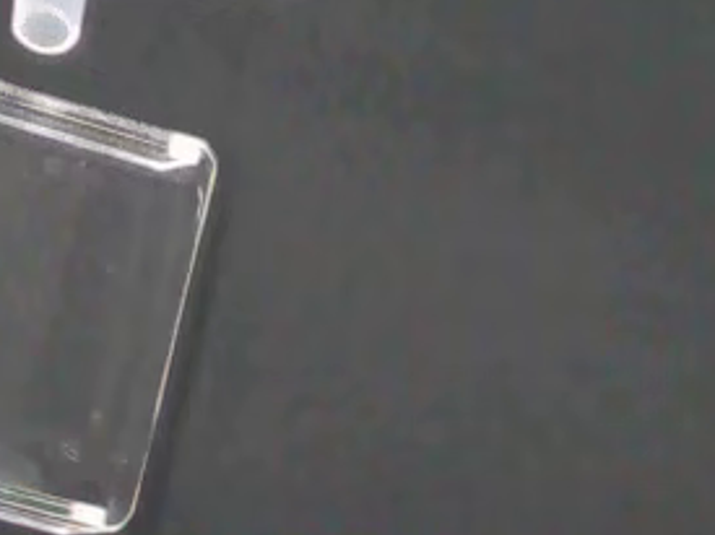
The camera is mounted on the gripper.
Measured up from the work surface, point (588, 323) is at 0.000 m.
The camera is 0.320 m above the work surface.
